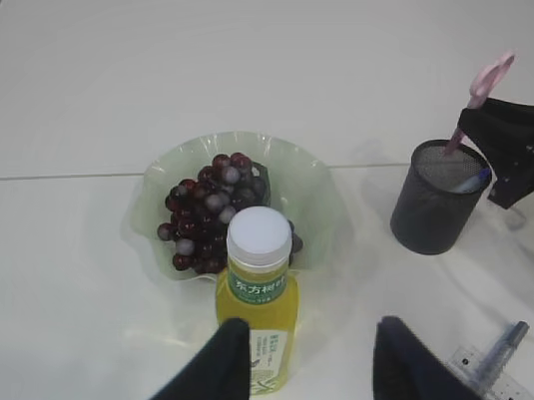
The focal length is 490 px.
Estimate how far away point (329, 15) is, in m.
0.881
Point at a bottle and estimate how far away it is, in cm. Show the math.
Location: (258, 292)
Opposite edges: (216, 300), (297, 300)
Size in the image = 297 − 216 = 81 px
Physical size ≈ 5.8 cm
Distance = focal length × physical size ÷ size in the image = 490 × 5.8 ÷ 81 = 35.1 cm
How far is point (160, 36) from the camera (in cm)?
78.7
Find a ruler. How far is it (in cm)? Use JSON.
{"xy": [508, 397], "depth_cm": 46.3}
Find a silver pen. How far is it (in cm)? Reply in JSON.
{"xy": [493, 365], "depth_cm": 47.4}
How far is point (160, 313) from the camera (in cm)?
48.4
